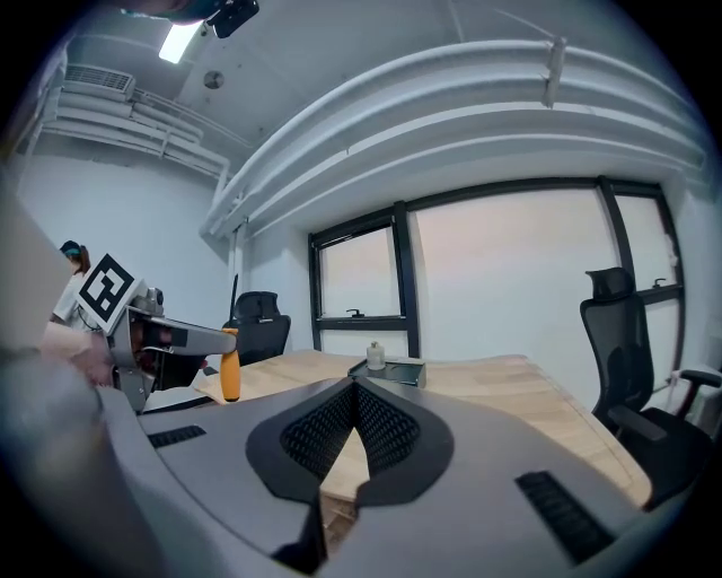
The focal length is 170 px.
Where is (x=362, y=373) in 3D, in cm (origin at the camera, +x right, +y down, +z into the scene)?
(1.0, 27.4, 54.4)

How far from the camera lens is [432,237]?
110.2cm

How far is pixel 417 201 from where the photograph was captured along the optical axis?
1.097 m

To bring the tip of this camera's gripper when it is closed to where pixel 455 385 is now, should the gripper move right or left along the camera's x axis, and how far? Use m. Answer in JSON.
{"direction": "right", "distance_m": 0.326}

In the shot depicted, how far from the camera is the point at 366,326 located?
127.6 centimetres

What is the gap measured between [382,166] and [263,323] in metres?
1.254

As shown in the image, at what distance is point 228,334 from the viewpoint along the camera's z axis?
0.178m

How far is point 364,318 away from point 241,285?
1257 millimetres

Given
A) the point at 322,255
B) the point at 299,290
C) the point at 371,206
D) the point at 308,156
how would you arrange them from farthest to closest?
the point at 322,255 > the point at 299,290 > the point at 371,206 > the point at 308,156

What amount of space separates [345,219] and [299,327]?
98.4 cm

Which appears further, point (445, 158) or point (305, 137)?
point (305, 137)

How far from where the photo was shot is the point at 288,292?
129.7cm

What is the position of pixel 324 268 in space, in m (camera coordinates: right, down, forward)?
(-0.325, -0.218, 1.532)

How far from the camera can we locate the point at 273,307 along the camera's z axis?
1106mm

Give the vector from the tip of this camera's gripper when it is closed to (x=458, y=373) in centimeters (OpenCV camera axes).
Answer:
(38.9, 26.1, 46.3)

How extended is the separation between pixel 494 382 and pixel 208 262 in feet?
8.004

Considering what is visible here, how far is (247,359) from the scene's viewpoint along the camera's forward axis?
93.3 centimetres

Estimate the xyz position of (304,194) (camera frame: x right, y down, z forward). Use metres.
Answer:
(-0.451, -0.788, 1.235)

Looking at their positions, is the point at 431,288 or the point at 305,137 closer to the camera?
the point at 431,288

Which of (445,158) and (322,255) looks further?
(322,255)

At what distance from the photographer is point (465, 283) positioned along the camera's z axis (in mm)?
993

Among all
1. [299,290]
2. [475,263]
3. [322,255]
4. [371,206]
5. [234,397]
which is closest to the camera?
[234,397]

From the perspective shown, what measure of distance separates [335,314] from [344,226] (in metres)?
0.758

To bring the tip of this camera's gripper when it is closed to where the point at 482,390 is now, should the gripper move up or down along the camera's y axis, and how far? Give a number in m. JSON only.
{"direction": "down", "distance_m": 0.251}

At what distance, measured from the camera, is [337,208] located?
3.901 ft

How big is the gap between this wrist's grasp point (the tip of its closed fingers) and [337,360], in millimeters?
846

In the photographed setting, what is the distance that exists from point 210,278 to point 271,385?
1657 mm
